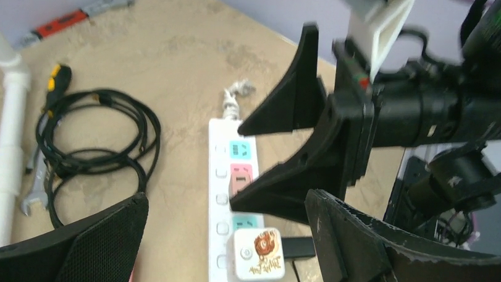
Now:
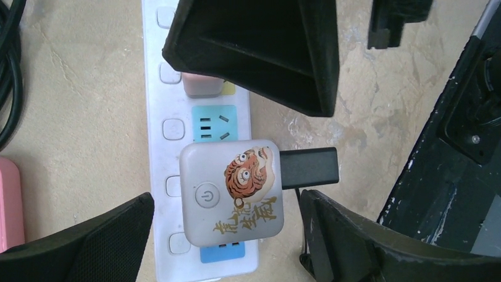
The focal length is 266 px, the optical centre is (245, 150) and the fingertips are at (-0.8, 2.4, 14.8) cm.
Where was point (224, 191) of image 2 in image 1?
[254, 251]
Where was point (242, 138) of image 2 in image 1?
[260, 227]
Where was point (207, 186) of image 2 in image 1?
[246, 247]
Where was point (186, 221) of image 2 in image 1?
[235, 267]
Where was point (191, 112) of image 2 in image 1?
[232, 219]
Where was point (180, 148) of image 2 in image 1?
[226, 238]
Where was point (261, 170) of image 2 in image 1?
[272, 241]
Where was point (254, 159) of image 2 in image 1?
[268, 236]
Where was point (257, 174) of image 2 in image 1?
[270, 243]
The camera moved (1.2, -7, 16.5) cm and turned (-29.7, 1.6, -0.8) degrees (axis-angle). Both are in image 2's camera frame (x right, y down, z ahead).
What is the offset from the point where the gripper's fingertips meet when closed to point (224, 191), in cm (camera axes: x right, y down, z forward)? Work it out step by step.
Match in image 1: (254, 251)
Lens distortion: small
With the camera's turn undone = (254, 251) rotated by (29.7, -1.6, 0.8) degrees = (246, 108)
Shift in y = 108 - 191 = -83 px
Pixels from centre = 108 - 150 = -42 px
Depth = (focal length · move down - pixels from centre · move ahead) / shift = (266 · (-7) - (-42) · 16.5) / (-83) = (-1862 - (-693)) / (-83) = -1169 / (-83) = 14.1 cm
Right of the camera = (x - centre x) · depth / focal length = (224 - 245) · 14.1 / 266 = -1.1 cm
Down from the camera = (y - centre y) · depth / focal length = (191 - 150) · 14.1 / 266 = 2.2 cm
From the fingertips = (right, down, depth) - fingertips = (-1.1, 2.2, 14.1) - (-0.8, 2.4, 14.8) = (-0.3, -0.2, -0.7) cm
Between the fingers? yes
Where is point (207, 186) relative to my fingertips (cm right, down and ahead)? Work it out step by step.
Match in image 1: (246, 247)
Lens distortion: small
With the camera's turn undone = (246, 247) rotated by (29.7, -1.6, 0.8) degrees = (238, 105)
Shift in y = 105 - 186 = -81 px
Pixels from centre = 105 - 150 = -45 px
Depth = (focal length · move down - pixels from centre · move ahead) / shift = (266 · (-7) - (-45) · 16.5) / (-81) = (-1862 - (-742.5)) / (-81) = -1119.5 / (-81) = 13.8 cm
Right of the camera = (x - centre x) · depth / focal length = (207 - 245) · 13.8 / 266 = -2.0 cm
Down from the camera = (y - centre y) · depth / focal length = (186 - 150) · 13.8 / 266 = 1.9 cm
From the fingertips = (right, down, depth) - fingertips = (-2.0, 1.9, 13.8) - (-0.8, 2.4, 14.8) = (-1.2, -0.5, -1.0) cm
Between the fingers? maybe
